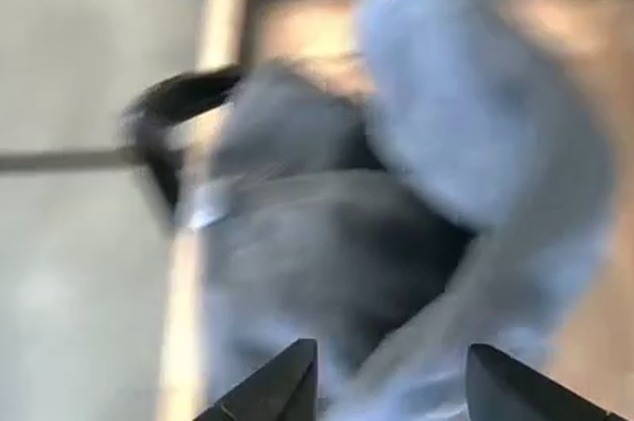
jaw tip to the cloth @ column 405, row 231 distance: 0.074m
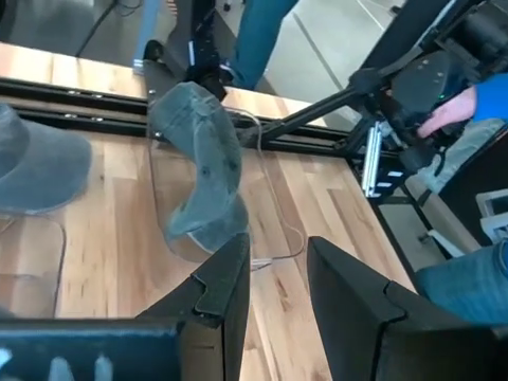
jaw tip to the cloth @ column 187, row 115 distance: 0.315m
